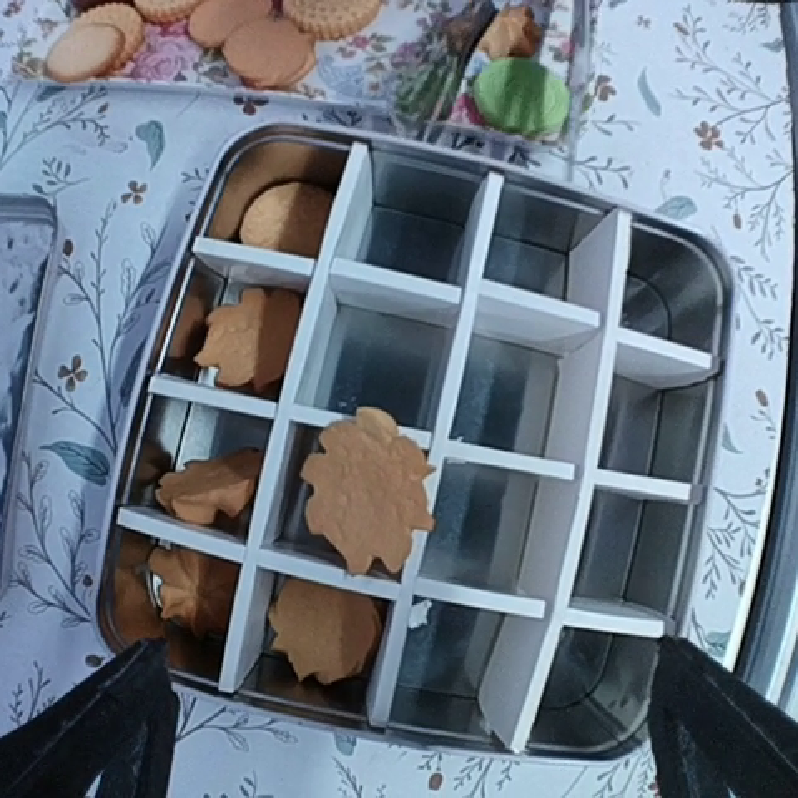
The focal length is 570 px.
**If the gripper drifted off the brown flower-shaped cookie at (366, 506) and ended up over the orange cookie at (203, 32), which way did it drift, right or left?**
left

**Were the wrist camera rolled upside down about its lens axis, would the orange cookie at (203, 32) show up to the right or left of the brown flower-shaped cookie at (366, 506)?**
right

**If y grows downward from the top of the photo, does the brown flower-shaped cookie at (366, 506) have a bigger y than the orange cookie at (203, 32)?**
yes

